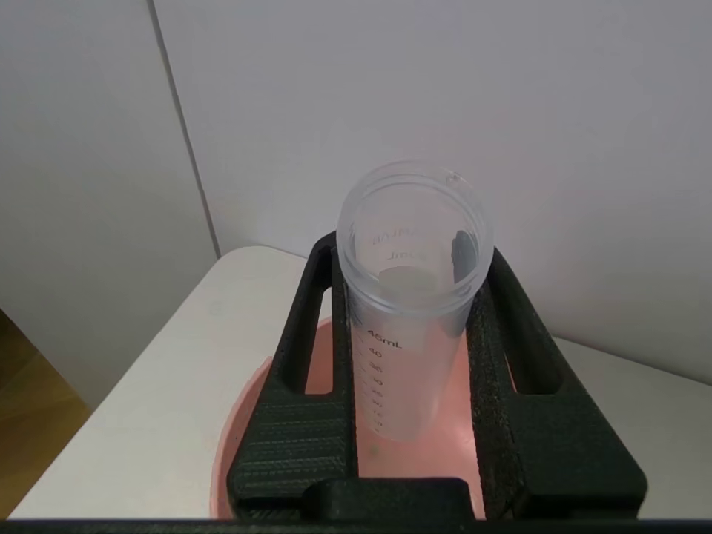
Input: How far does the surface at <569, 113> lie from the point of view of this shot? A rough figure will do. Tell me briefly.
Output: I'd say 0.20 m.
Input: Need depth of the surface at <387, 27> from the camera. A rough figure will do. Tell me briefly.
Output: 0.20 m, roughly.
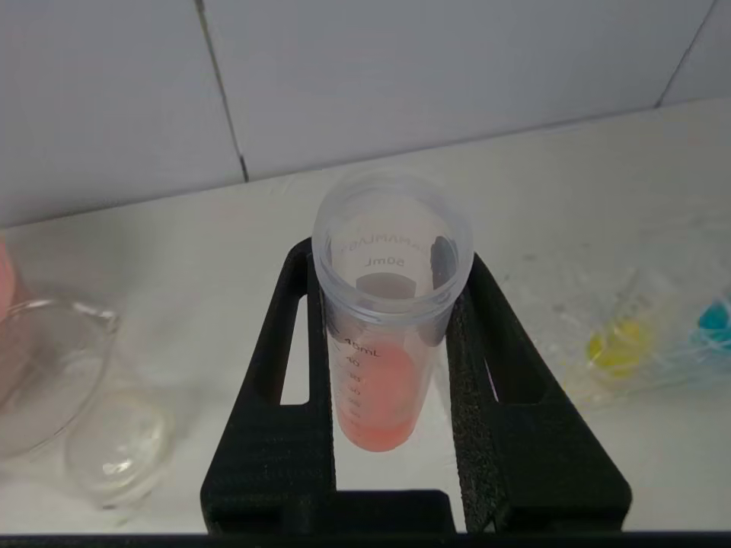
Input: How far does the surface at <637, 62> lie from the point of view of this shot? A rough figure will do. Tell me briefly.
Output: I'd say 0.44 m.
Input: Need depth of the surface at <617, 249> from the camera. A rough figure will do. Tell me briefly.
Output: 0.39 m, roughly.
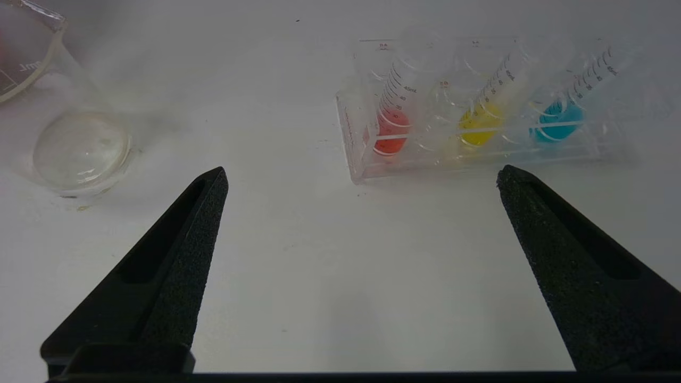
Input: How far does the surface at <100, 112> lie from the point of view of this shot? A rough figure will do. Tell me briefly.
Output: I'd say 0.28 m.
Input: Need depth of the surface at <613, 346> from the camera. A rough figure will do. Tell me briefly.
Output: 0.07 m, roughly.
